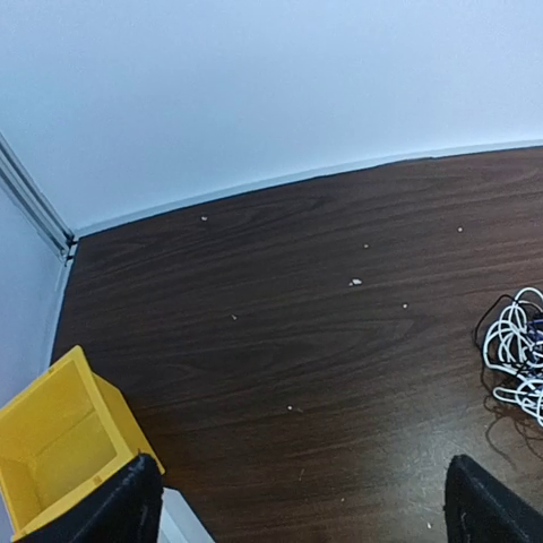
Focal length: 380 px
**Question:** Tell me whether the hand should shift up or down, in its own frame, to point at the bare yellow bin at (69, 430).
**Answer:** Down

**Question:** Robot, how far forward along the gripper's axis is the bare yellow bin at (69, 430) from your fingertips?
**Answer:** About 16.4 cm

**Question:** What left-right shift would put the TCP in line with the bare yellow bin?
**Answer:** Left 23.7 cm

